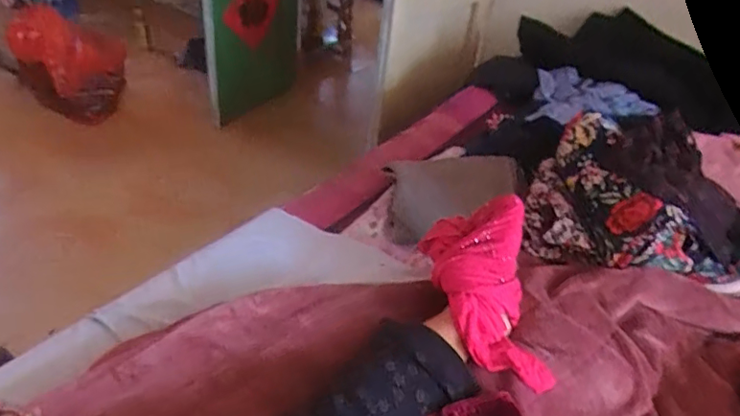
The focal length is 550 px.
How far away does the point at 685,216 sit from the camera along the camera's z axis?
2.672 feet

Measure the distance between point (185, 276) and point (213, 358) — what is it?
20.0 cm

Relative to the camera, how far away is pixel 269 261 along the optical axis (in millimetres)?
909

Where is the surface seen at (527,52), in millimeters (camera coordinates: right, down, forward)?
(447, -442, 1566)

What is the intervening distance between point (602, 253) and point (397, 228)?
349 mm

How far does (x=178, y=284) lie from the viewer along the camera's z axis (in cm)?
88.0

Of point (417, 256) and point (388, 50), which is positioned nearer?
point (417, 256)

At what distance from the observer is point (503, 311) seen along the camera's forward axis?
0.775 m

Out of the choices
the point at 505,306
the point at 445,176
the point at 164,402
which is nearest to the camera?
the point at 164,402

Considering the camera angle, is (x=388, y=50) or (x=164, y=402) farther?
(x=388, y=50)

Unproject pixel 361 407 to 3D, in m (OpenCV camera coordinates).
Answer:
(-0.009, 0.224, 0.619)

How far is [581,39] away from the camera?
1572mm

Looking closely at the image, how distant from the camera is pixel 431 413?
0.655m

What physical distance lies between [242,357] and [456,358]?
28.8 cm

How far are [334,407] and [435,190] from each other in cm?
52.3

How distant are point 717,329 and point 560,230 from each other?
0.281 metres

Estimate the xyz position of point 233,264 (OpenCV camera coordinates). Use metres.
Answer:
(-0.224, 0.092, 0.904)

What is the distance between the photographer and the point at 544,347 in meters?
0.787

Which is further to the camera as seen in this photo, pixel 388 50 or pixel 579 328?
pixel 388 50

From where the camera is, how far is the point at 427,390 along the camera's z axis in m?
0.671

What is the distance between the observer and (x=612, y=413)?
2.403 ft

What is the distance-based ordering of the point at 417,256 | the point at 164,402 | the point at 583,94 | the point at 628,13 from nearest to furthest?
the point at 164,402 → the point at 417,256 → the point at 583,94 → the point at 628,13

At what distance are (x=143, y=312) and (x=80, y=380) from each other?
0.437 feet
